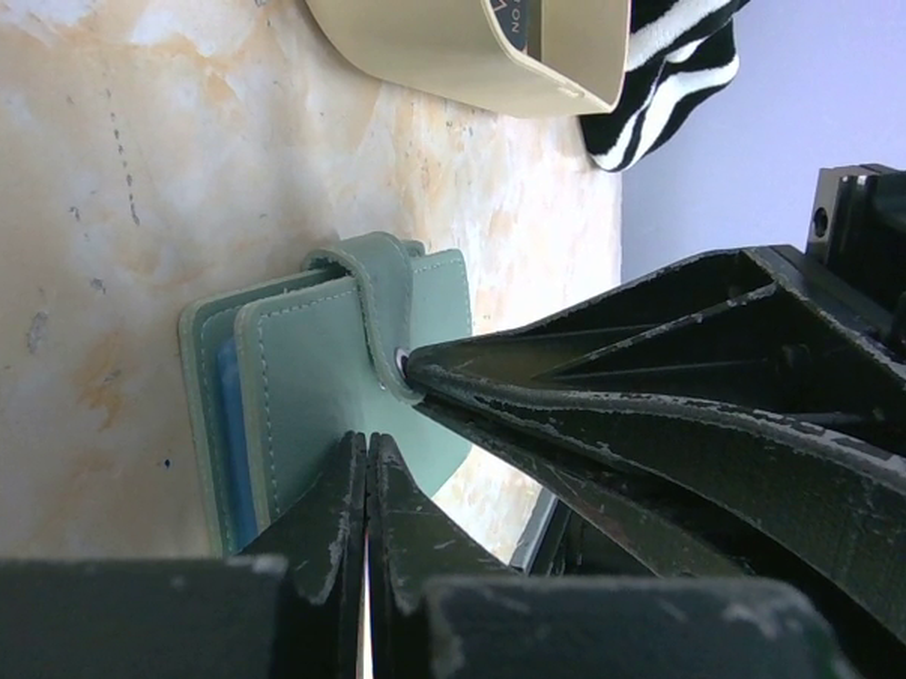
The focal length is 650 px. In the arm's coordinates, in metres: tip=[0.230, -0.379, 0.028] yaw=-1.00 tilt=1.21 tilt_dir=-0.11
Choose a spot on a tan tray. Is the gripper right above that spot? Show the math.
Tan tray: pixel (424, 44)
Going straight down, the gripper lands at: (366, 444)
Gap right in the picture ~ 0.000 m
Gap up in the picture ~ 0.088 m
Picture right, in the arm's axes = (cos(yaw), sin(yaw)) = (cos(-1.00), sin(-1.00)) = (0.540, -0.841)
Picture up, in the arm's axes = (-sin(yaw), cos(yaw)) = (0.841, 0.540)
Move = gap right * picture right + gap up * picture up = 0.000 * (0.540, -0.841) + 0.088 * (0.841, 0.540) = (0.074, 0.048) m
Target = tip + move = (0.230, -0.379) + (0.074, 0.048) = (0.304, -0.331) m
Distance to move = sqrt(0.074**2 + 0.048**2) = 0.088 m
Lined up (within 0.02 m)? 0.088 >= 0.02, so no
